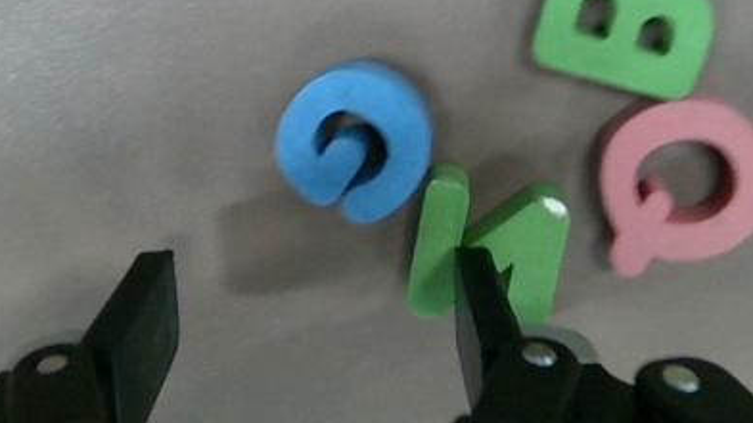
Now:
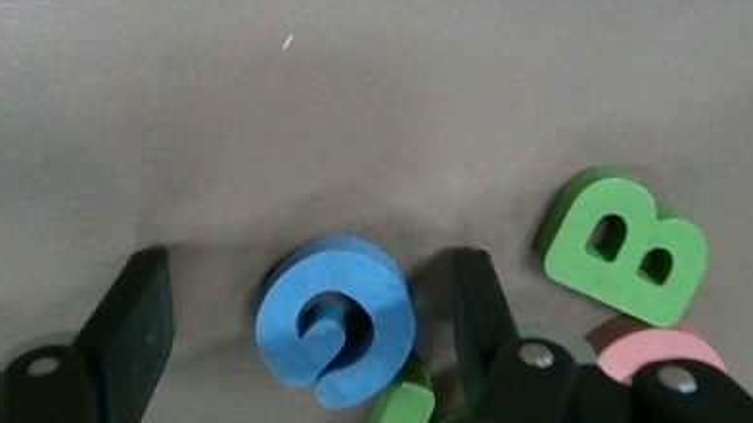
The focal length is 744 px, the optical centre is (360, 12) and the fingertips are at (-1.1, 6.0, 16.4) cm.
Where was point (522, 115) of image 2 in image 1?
out of view
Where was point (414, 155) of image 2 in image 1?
out of view
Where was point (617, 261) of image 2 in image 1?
[612, 37]
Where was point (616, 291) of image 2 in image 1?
[615, 69]
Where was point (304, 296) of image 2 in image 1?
[318, 116]
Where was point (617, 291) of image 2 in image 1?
[617, 69]
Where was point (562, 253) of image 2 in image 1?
[551, 38]
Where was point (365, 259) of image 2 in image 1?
[369, 78]
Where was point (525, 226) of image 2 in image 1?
[518, 21]
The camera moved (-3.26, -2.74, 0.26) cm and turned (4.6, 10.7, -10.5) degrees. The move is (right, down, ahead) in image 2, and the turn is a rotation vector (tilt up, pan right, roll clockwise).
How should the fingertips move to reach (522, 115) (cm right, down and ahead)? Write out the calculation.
Match in image 1: out of view, so can't triangulate
Depth ≈ 15.4 cm
Right of the camera = (x - centre x) * depth / focal length = (522 - 360) * 15.4 / 744 = 3.4 cm
Down from the camera = (y - centre y) * depth / focal length = (115 - 12) * 15.4 / 744 = 2.1 cm
From the fingertips = (right, down, depth) - fingertips = (3.4, 2.1, 15.4) - (-1.1, 6.0, 16.4) = (4.5, -3.9, -1.0) cm
Between the fingers? no
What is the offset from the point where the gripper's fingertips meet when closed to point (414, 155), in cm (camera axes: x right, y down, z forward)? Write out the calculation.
Match in image 1: out of view, so can't triangulate
Depth ≈ 15.4 cm
Right of the camera = (x - centre x) * depth / focal length = (414 - 360) * 15.4 / 744 = 1.1 cm
Down from the camera = (y - centre y) * depth / focal length = (155 - 12) * 15.4 / 744 = 3.0 cm
From the fingertips = (right, down, depth) - fingertips = (1.1, 3.0, 15.4) - (-1.1, 6.0, 16.4) = (2.2, -3.0, -1.0) cm
Between the fingers? no
